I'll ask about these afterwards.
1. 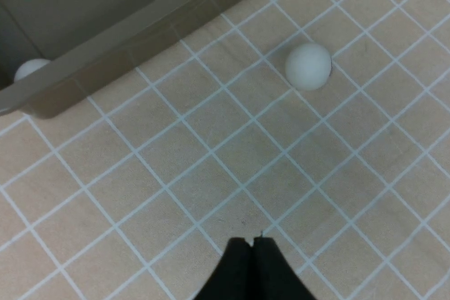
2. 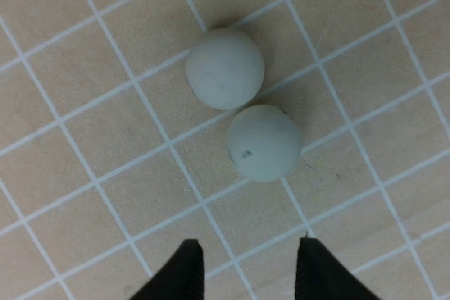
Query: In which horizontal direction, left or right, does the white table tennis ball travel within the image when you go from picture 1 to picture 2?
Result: left
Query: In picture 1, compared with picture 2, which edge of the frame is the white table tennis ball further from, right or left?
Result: left
